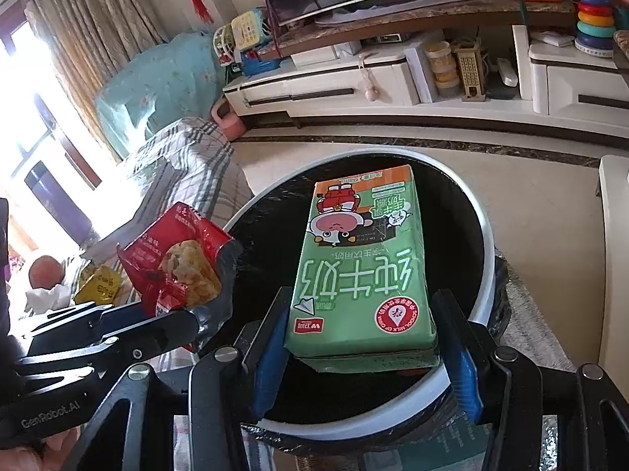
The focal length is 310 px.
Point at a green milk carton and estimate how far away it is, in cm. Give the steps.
Pixel: (364, 266)
Edges: (294, 283), (425, 265)
Apparent size = √((425 − 294)² + (283 − 265)²) = 132 px
Physical size ≈ 4.4 cm
Depth = focal length × physical size ÷ apparent size = 310 × 4.4 ÷ 132 = 10.3 cm
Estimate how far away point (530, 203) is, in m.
0.748
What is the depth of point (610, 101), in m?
0.628
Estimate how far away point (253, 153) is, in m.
1.510
